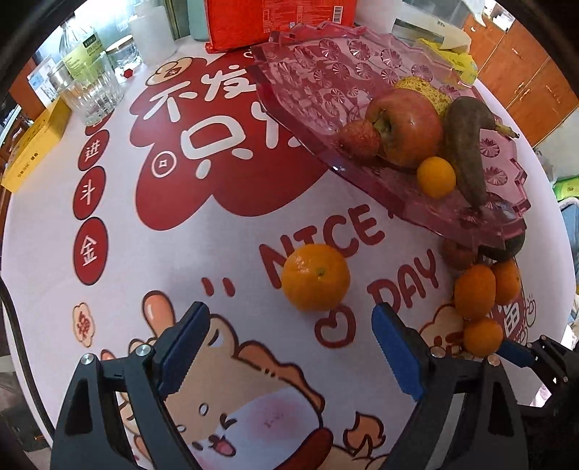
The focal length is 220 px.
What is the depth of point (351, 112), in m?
0.192
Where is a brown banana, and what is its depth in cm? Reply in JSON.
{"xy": [464, 152], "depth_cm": 11.5}
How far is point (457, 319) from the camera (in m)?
0.145
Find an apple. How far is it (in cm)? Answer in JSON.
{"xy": [409, 126], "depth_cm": 12.4}
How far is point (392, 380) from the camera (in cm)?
13.1
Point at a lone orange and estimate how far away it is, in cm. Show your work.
Pixel: (316, 276)
Endpoints: (280, 277), (350, 277)
Span in the image = 350 − 280 = 70 px
True span ≈ 4.0 cm
Distance = focal length × true span / span in the image = 220 × 4.0 / 70 = 12.6 cm
